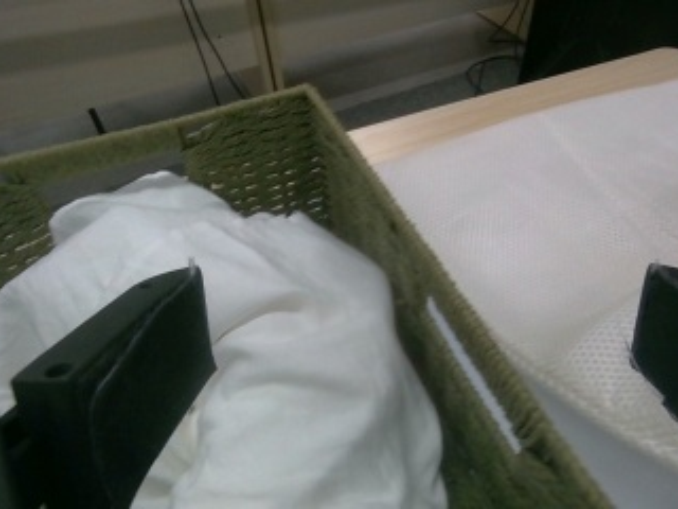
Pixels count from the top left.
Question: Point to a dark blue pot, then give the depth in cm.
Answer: can't see any dark blue pot

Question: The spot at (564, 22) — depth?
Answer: 122.1 centimetres

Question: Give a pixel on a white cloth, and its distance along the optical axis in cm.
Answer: (276, 359), 19.9 centimetres

